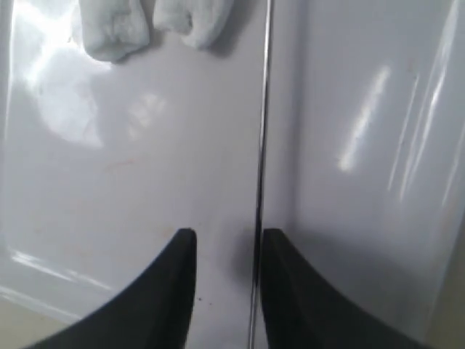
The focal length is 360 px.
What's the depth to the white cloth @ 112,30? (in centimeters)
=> Approximately 13.1 centimetres.
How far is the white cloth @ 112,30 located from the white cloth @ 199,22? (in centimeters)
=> 3.2 centimetres
